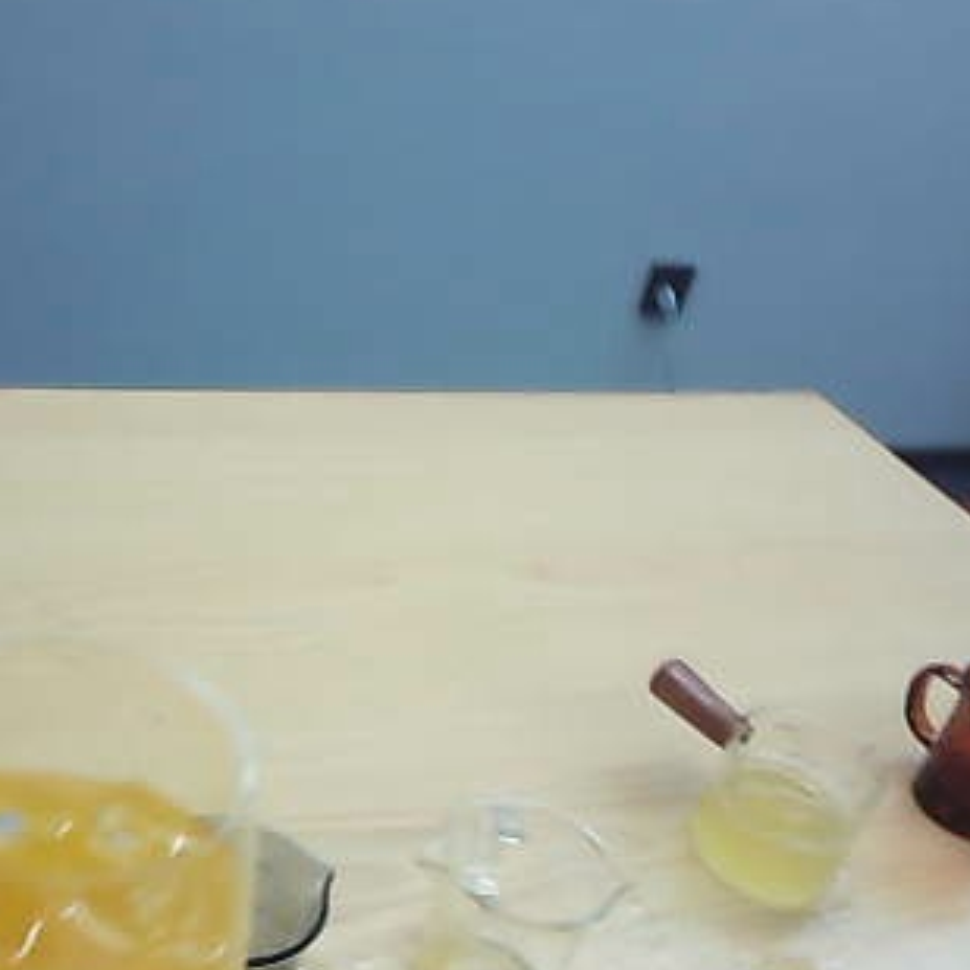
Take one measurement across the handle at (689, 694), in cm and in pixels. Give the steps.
True span ≈ 4.5 cm
Edges: (657, 669), (740, 736)
Span in the image = √((740 - 657)² + (736 - 669)²) = 107 px
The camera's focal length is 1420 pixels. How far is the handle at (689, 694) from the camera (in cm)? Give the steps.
Depth = focal length · true span / span in the image = 1420 · 4.5 / 107 = 59.7 cm
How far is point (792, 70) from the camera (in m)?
2.165
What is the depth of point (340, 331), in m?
2.111
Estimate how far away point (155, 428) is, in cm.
75.9
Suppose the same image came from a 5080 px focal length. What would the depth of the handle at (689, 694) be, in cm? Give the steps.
Depth = focal length · true span / span in the image = 5080 · 4.5 / 107 = 213.6 cm
